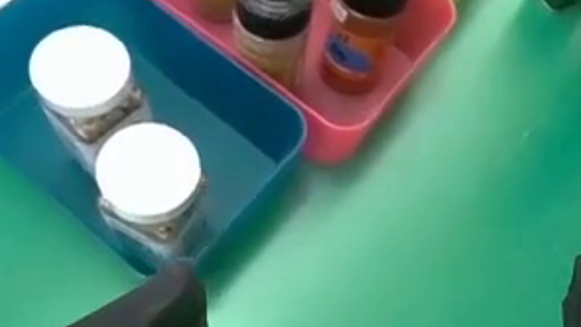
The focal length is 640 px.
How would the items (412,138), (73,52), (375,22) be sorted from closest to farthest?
(73,52), (375,22), (412,138)

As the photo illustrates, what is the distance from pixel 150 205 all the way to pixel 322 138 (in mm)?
131

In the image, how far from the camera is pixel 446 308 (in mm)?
395

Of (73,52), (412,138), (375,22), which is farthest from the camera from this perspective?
(412,138)

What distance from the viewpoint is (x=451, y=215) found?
16.63 inches

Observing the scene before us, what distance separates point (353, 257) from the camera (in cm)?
40.5

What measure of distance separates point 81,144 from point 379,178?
19.1cm

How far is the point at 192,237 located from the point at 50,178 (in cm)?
12.4

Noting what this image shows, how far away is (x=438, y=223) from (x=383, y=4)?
0.148 m

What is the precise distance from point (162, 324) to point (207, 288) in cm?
31.4

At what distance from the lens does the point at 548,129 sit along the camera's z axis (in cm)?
45.6

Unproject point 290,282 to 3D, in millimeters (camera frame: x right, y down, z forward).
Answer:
(1, 74, 395)

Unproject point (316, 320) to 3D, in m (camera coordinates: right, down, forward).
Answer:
(0.016, 0.096, 0.387)

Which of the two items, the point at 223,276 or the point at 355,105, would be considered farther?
the point at 355,105

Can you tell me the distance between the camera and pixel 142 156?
0.307m

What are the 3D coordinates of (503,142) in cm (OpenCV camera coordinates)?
(15.2, -1.5, 44.8)

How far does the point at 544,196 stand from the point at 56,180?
326 mm

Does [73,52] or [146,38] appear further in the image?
[146,38]

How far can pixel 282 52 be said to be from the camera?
14.91 inches

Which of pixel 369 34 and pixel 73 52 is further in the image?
pixel 369 34

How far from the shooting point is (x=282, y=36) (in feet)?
1.197

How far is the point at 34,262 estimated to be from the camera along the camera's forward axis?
15.37 inches

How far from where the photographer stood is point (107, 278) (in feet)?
1.277
